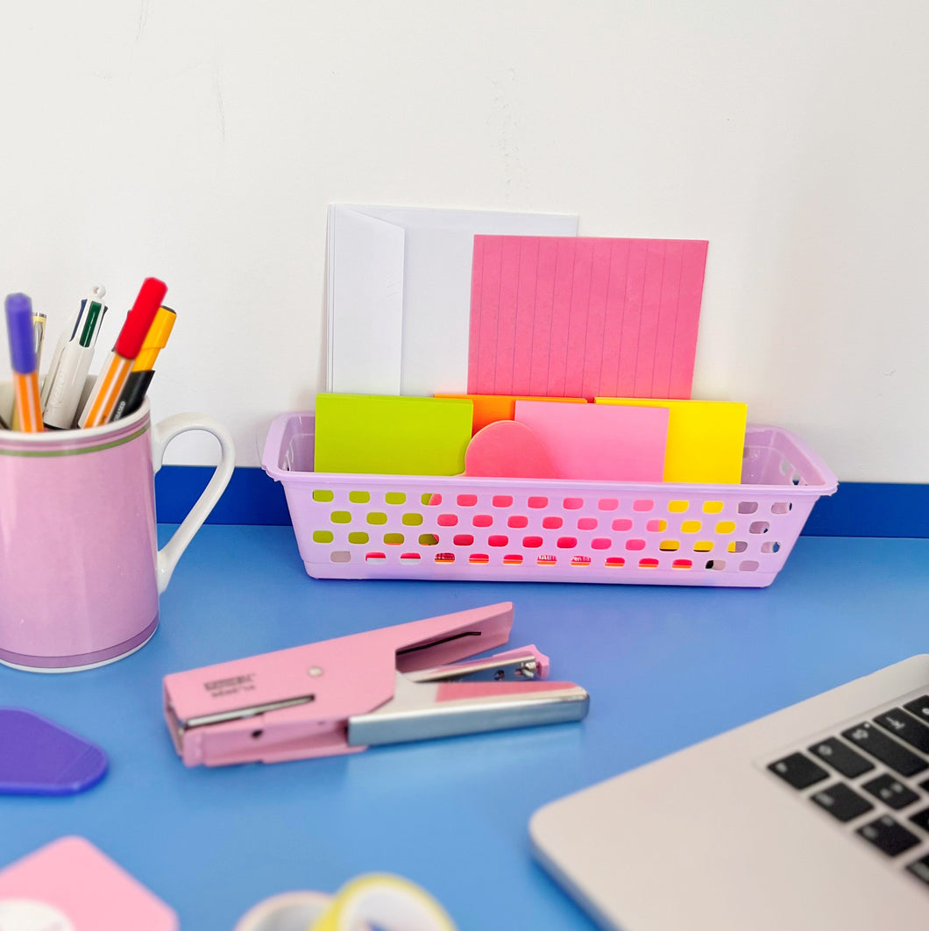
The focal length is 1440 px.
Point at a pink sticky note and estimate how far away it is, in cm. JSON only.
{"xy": [584, 316], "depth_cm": 69.5}
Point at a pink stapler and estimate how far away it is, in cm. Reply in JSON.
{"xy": [365, 691], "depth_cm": 55.6}
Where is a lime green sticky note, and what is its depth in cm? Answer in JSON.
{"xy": [392, 435], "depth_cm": 68.1}
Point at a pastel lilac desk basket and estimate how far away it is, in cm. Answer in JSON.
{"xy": [551, 521], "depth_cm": 66.0}
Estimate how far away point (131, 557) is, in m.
0.591
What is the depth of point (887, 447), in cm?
74.3
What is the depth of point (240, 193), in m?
0.671
